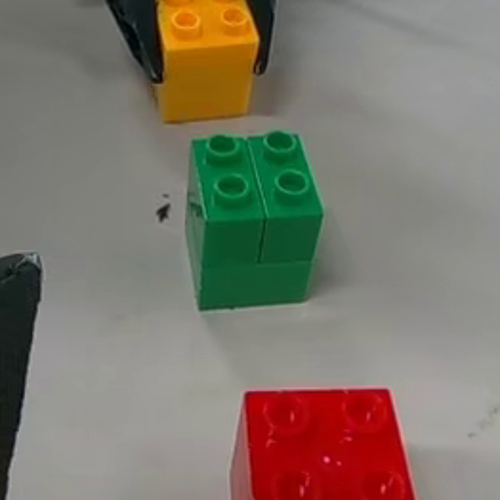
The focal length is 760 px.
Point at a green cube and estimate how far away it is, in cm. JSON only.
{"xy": [279, 155], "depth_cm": 20.2}
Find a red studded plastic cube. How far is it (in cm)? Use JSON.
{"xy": [321, 481], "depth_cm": 14.5}
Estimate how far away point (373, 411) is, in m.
0.156
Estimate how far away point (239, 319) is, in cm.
21.4
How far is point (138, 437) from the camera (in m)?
0.185
